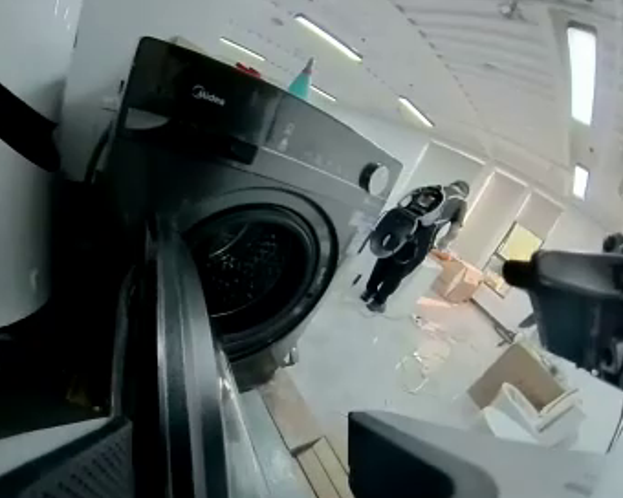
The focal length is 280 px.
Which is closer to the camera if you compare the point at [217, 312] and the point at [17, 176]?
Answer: Checking the point at [217, 312] against the point at [17, 176], the one with less depth is the point at [17, 176].
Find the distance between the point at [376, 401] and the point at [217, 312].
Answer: Measured in 3D, the distance from the point at [376, 401] to the point at [217, 312] is 146.3 cm.
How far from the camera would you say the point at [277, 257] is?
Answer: The range from the camera to the point at [277, 257] is 66.3 cm.
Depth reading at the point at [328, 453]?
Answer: The distance from the camera to the point at [328, 453] is 90.3 cm.
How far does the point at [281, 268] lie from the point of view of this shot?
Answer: As far as I can tell, the point at [281, 268] is 68.4 cm from the camera.
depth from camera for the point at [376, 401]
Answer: The point at [376, 401] sits 166.7 cm from the camera.
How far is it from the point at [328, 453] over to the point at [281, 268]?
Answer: The Euclidean distance from the point at [328, 453] to the point at [281, 268] measures 77.4 cm.
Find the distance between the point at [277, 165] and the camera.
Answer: The camera is separated from the point at [277, 165] by 45.4 cm.
